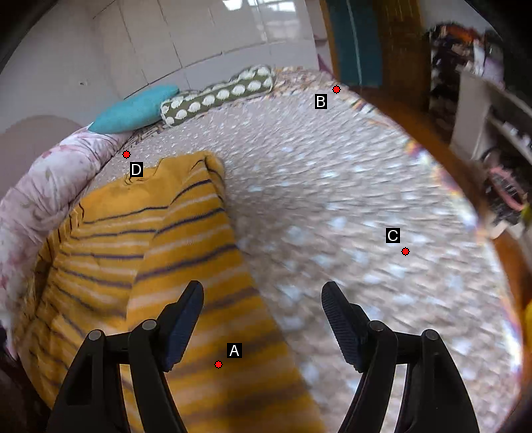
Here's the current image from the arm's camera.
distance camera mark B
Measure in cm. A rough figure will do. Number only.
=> 51
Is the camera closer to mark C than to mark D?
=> yep
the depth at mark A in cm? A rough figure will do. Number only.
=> 11
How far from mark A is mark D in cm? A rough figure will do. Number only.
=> 77
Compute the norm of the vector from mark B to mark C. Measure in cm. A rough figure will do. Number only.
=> 61
